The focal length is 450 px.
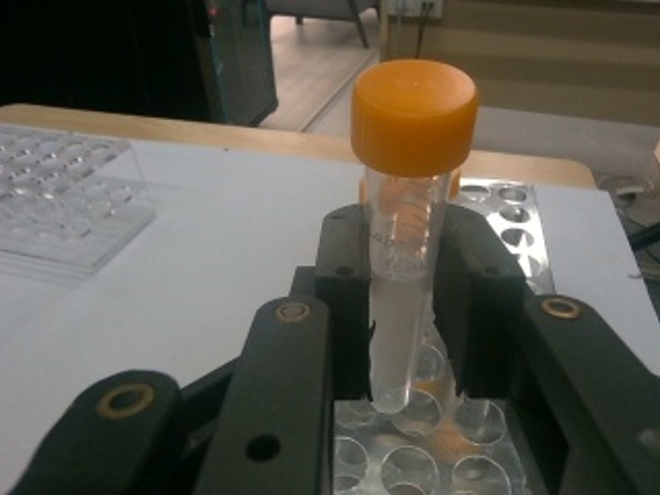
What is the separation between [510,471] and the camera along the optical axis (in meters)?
0.148

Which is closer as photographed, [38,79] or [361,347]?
[361,347]

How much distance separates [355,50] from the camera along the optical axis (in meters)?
3.289

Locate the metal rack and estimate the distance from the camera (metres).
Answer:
(417, 454), 0.154 metres

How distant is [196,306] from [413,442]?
0.667ft

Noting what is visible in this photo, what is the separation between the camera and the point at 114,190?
1.219 ft

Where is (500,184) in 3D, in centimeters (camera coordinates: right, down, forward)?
(11.3, -4.2, 28.7)

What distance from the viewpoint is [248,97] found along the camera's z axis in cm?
193.1

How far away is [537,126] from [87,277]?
7.364 ft

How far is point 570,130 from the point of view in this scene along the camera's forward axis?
6.879 ft

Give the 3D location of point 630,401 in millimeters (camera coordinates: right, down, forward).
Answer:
(37, 19, 52)

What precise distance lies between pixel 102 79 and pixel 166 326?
4.511ft

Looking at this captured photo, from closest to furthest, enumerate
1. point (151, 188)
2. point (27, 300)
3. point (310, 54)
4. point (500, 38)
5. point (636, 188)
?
point (27, 300)
point (151, 188)
point (500, 38)
point (636, 188)
point (310, 54)

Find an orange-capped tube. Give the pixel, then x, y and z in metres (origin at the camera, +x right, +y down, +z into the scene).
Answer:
(407,225), at (0.015, -0.004, 0.087)

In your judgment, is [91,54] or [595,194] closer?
[595,194]

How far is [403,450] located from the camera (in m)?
0.156

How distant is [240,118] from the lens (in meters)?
1.882

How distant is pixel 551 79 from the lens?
134.0 cm

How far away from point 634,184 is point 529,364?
6.661 ft
